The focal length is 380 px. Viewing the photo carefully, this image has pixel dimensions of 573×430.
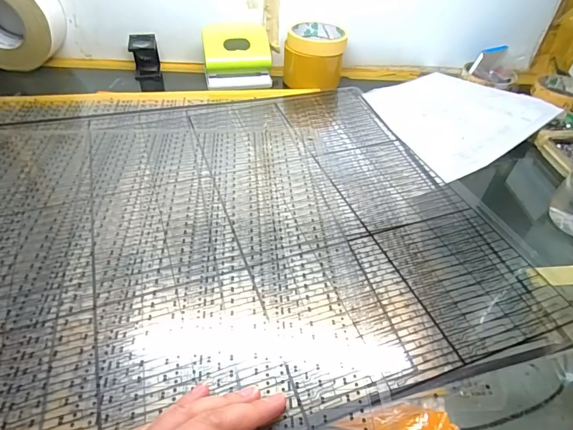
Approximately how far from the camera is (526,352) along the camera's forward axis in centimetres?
29.1

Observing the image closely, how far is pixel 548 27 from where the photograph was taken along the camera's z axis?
0.64 metres

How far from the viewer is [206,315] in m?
0.29

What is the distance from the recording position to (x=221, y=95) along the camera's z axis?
56.5 cm

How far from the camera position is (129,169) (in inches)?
16.72

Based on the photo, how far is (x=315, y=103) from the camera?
1.820 feet

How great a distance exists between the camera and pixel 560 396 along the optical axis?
17.08 inches

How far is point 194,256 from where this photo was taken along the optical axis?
1.104 ft

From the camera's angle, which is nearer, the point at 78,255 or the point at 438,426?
the point at 438,426

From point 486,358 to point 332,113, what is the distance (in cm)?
36.7

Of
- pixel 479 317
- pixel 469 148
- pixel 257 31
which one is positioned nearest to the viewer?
pixel 479 317

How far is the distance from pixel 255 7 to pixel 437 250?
1.527 feet

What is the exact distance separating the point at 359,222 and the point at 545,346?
18.0cm

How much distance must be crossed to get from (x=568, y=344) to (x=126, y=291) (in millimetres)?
350

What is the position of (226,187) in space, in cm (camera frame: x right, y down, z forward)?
(-6.4, -3.0, 40.9)

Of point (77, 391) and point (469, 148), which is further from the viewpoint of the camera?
point (469, 148)

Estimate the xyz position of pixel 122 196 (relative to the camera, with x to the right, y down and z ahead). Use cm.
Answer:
(-16.7, -1.9, 39.0)

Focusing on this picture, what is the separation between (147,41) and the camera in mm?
589

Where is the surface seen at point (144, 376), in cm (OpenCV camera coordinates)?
(-9.7, 10.9, 26.0)

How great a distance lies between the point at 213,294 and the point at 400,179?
0.25 meters

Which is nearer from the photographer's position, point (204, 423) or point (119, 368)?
point (204, 423)

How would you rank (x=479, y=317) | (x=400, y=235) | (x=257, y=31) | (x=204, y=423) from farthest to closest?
(x=257, y=31) > (x=400, y=235) > (x=479, y=317) > (x=204, y=423)

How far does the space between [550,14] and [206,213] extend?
0.64 meters
